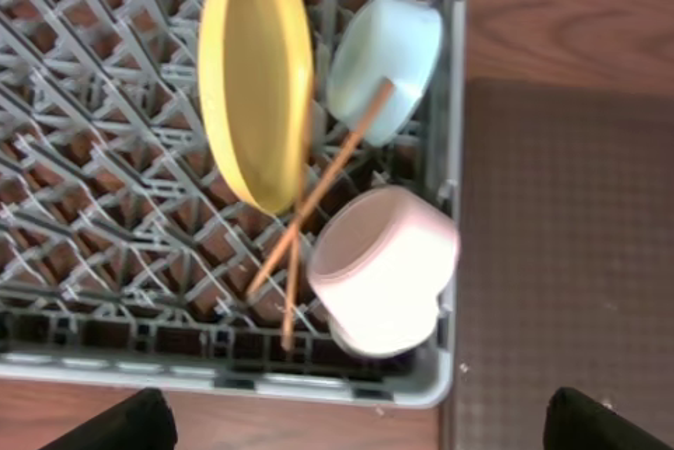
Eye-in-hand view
**Question:** Which is more close to camera, the white bowl at (383, 260) or the plate?
**Answer:** The white bowl

**Question:** Not the length, the width: how wide is the white bowl at (383, 260)?
**Answer:** Approximately 111mm

**Question:** camera to the chopsticks distance pls
**Answer:** Approximately 339mm

**Question:** How far is the blue bowl at (383, 63) from where the picture was taken?
**Answer:** Approximately 327mm

